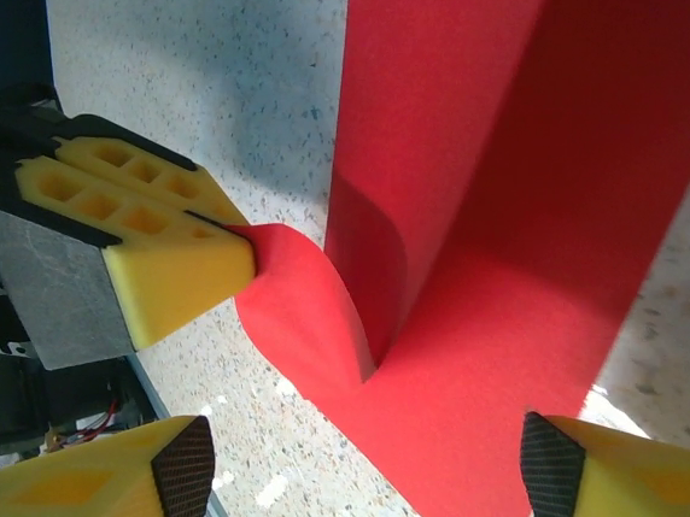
Input: how far apart the red sheet located at 515,211 and point 11,151
Give it in m. Return JSON.
Output: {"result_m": 0.138}
Input: How far into the scene is the red sheet located at 515,211, counting from the camera (m)? Return JSON.
Output: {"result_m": 0.110}
Input: Say the depth of point 396,357. Give it in m. Return JSON.
Output: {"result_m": 0.151}
Input: is point 95,385 further away than 0.8 m from cam
Return JSON.
Output: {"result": false}
Input: What's the spatial distance between point 396,357 and point 413,184 (m)? Return JSON.
Output: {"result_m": 0.055}
Input: Which sits in front relative to the camera, point 11,151 or point 183,30? Return JSON.
Output: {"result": "point 11,151"}
Input: So how far away from us is point 200,480 in this picture (m)? Return JSON.
Output: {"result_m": 0.088}
Input: point 636,224 vs point 413,184, which is further away
Return JSON.
Output: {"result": "point 413,184"}
